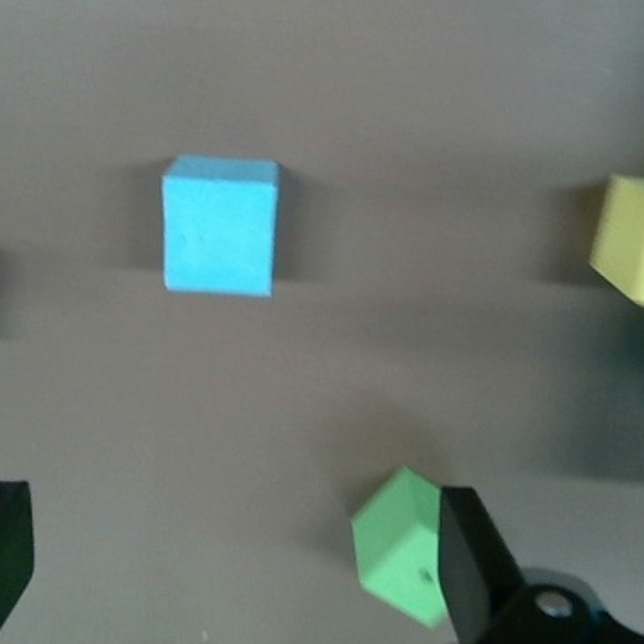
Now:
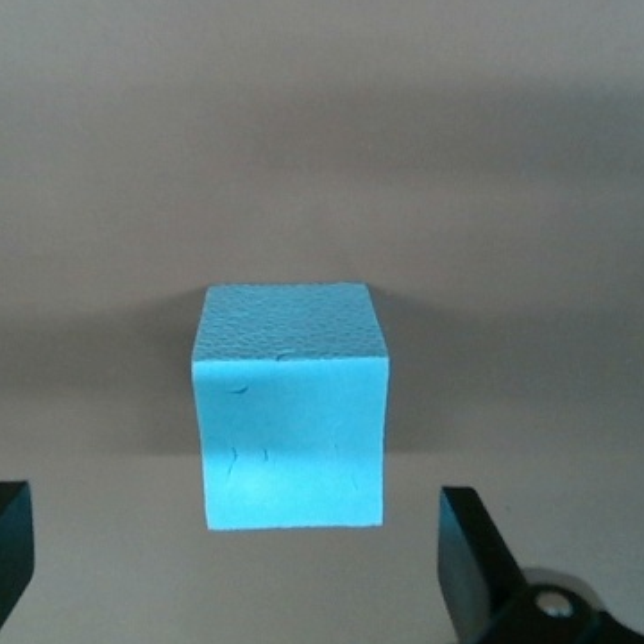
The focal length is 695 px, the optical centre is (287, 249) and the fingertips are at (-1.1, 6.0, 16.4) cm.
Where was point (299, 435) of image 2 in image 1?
[222, 231]
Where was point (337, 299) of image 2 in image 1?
[255, 165]
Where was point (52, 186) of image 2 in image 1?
[84, 83]
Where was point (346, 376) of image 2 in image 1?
[250, 195]
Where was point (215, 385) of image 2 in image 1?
[175, 194]
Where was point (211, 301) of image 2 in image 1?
[178, 159]
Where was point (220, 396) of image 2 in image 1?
[178, 201]
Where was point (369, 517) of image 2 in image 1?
[261, 288]
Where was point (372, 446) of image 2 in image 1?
[264, 241]
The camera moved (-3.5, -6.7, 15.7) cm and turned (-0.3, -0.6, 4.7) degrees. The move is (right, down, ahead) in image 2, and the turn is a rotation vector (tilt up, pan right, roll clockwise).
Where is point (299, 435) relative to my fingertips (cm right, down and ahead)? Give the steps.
In image 1: (222, 231)
Lens distortion: small
Corrected for the turn = (222, 231) rotated by (0.3, 0.6, -4.7) degrees = (228, 232)
Disparity in y = 232 - 435 = -203 px
Pixels from centre = 232 - 249 = -17 px
Depth = (focal length * move down - pixels from centre * move ahead) / disparity = (695 * (-6.7) - (-17) * 15.7) / (-203) = (-4656.5 - (-266.9)) / (-203) = -4389.6 / (-203) = 21.6 cm
Right of the camera = (x - centre x) * depth / focal length = (299 - 287) * 21.6 / 695 = 0.4 cm
Down from the camera = (y - centre y) * depth / focal length = (435 - 249) * 21.6 / 695 = 5.8 cm
From the fingertips = (right, down, depth) - fingertips = (0.4, 5.8, 21.6) - (-1.1, 6.0, 16.4) = (1.5, -0.2, 5.2) cm
Between the fingers? no
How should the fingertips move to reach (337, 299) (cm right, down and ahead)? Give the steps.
In image 1: (255, 165)
Lens distortion: small
Corrected for the turn = (255, 165) rotated by (0.3, 0.6, -4.7) degrees = (255, 164)
Disparity in y = 164 - 299 = -135 px
Pixels from centre = 164 - 249 = -85 px
Depth = (focal length * move down - pixels from centre * move ahead) / disparity = (695 * (-6.7) - (-85) * 15.7) / (-135) = (-4656.5 - (-1334.5)) / (-135) = -3322 / (-135) = 24.6 cm
Right of the camera = (x - centre x) * depth / focal length = (337 - 287) * 24.6 / 695 = 1.8 cm
Down from the camera = (y - centre y) * depth / focal length = (299 - 249) * 24.6 / 695 = 1.8 cm
From the fingertips = (right, down, depth) - fingertips = (1.8, 1.8, 24.6) - (-1.1, 6.0, 16.4) = (2.9, -4.2, 8.2) cm
Between the fingers? no
